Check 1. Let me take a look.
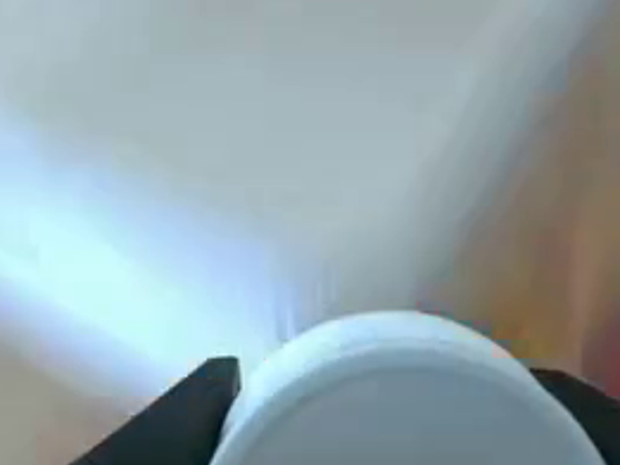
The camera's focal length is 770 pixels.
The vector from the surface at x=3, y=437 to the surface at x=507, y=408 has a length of 372 mm.
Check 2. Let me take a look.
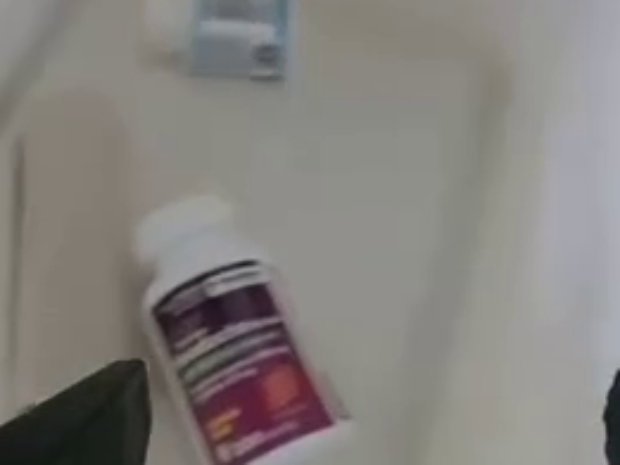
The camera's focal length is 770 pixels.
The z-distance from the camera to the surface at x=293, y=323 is 320 mm.
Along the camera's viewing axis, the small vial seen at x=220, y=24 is 437 mm out.
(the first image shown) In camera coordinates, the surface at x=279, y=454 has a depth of 66 mm.
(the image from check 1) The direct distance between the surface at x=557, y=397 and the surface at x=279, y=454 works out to 41 mm.
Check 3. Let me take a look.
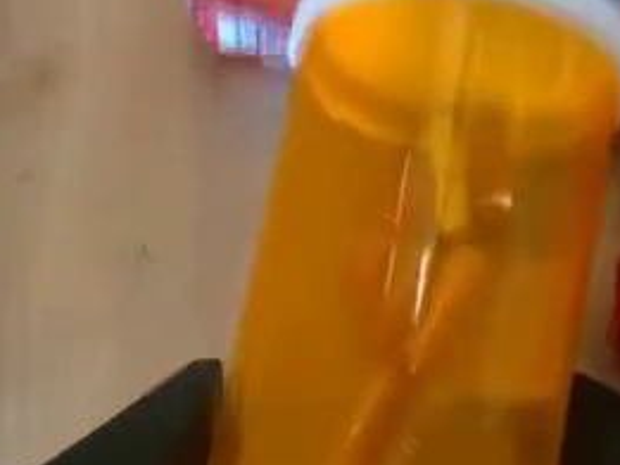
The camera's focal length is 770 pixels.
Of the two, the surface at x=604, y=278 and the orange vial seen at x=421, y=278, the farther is the surface at x=604, y=278.
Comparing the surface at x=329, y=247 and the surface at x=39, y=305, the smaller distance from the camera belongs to the surface at x=329, y=247.
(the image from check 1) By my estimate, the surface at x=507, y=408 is 66 mm from the camera.
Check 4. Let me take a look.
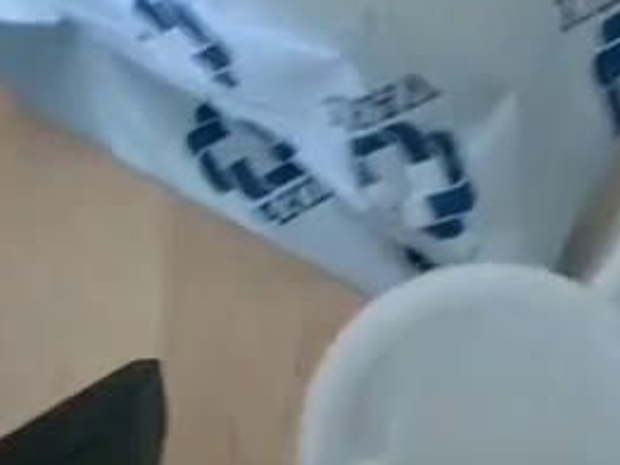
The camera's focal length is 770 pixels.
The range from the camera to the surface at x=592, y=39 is 121 mm.
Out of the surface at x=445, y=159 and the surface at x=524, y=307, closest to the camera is the surface at x=524, y=307.
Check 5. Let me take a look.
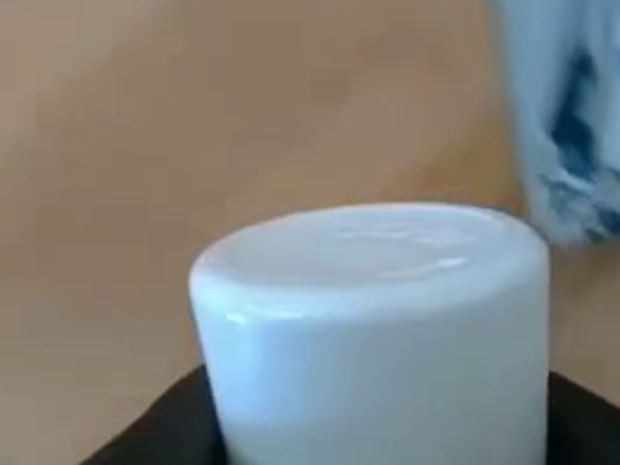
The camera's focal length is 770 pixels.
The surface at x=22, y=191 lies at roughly 122 mm from the camera.
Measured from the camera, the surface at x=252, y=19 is 117 mm away.
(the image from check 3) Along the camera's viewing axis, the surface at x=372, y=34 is 94 mm out.
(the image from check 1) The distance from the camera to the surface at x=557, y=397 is 91 mm.
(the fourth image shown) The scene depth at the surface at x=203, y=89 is 134 mm.
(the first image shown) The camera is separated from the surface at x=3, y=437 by 384 mm.
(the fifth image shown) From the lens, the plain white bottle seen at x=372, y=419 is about 75 mm away.
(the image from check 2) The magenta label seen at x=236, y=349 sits 304 mm from the camera.
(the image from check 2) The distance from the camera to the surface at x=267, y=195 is 419 mm.
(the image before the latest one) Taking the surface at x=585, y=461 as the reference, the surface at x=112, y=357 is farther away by 73 mm.
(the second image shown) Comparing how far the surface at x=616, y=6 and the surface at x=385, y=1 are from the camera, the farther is the surface at x=385, y=1.
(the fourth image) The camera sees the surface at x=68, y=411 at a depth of 87 mm.
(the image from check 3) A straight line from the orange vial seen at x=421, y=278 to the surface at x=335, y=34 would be 32 mm long.
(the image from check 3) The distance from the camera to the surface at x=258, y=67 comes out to 130 mm.
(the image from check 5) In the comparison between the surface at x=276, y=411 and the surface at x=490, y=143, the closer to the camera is the surface at x=276, y=411.
